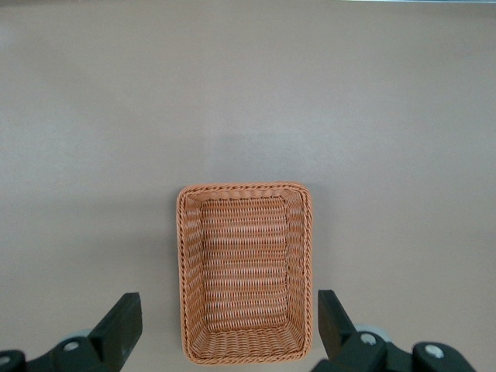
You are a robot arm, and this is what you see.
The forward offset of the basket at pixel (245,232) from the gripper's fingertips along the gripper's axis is 43.2 cm.
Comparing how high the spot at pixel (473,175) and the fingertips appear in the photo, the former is higher.
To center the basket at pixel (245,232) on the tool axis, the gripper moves 0.6 cm to the right and 8.2 cm down.
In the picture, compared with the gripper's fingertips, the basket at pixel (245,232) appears higher.
